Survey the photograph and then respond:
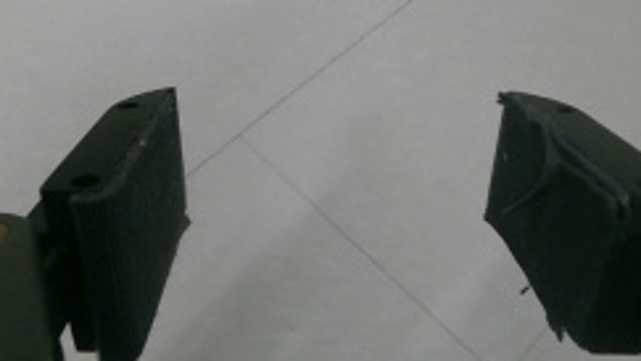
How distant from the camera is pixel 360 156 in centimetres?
16.1

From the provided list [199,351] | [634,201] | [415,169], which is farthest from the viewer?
[415,169]

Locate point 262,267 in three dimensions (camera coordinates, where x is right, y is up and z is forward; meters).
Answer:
(-0.015, -0.022, 0.144)

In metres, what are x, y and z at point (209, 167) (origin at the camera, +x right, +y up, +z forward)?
(-0.031, 0.004, 0.157)

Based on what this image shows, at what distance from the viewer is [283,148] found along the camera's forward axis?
0.161m

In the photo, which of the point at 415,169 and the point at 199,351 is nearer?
the point at 199,351

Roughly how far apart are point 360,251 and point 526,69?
0.256 feet

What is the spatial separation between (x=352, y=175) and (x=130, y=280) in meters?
0.087

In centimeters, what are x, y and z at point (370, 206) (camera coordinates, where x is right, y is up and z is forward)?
(1.3, -0.7, 15.4)

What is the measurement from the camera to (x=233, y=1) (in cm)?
18.5

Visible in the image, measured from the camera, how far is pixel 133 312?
8.3 centimetres

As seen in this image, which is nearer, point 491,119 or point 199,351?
point 199,351

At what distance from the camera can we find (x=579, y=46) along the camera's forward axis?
0.586 ft

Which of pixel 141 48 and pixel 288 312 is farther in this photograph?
pixel 141 48

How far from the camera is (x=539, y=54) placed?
0.581ft

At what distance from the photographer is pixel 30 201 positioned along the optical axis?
0.148 metres

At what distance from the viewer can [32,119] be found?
0.159 meters

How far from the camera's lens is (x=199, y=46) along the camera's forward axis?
176mm

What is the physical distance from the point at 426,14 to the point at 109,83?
0.101m

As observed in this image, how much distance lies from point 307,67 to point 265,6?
1.10 inches

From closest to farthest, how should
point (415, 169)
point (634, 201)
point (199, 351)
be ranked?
point (634, 201), point (199, 351), point (415, 169)

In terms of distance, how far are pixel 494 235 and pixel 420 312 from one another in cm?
2.9
